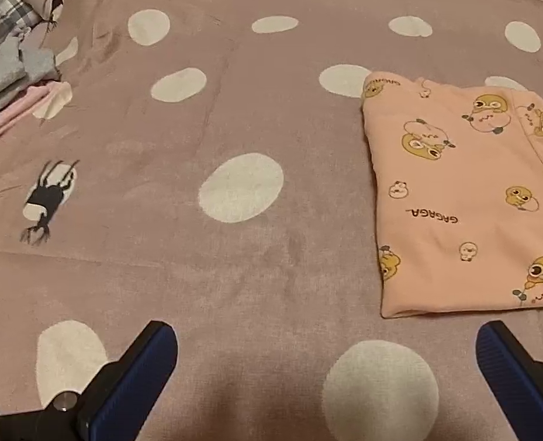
The dotted bedspread at (237,191) and the folded peach garment at (476,197): which one is nearer to the camera? Answer: The folded peach garment
The spot at pixel (244,345) and the spot at pixel (490,72): which one is nearer to the camera? Answer: The spot at pixel (244,345)
The spot at pixel (367,271) and the spot at pixel (507,37): which one is nearer to the camera? Answer: The spot at pixel (367,271)
The spot at pixel (446,437) and the spot at pixel (467,44): which one is nearer to the camera? Answer: The spot at pixel (446,437)
What's the range from the camera to the spot at pixel (86,316)? A rough figure will do. Answer: 22 cm
